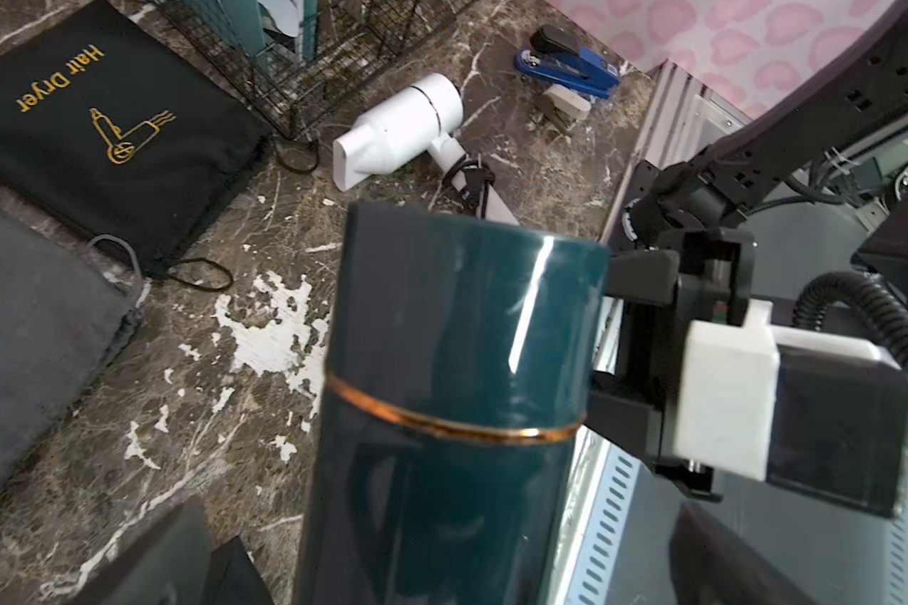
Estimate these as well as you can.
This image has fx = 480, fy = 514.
[INFO] fingertip plane to the white hair dryer at pixel x=403, y=130 (mm): 439
[INFO] the white hair dryer at pixel x=403, y=130 horizontal side vs hand: left
[INFO] claw alignment to the barrel at pixel x=447, y=419 (mm; use signs: + is right and up): [+2, +24]
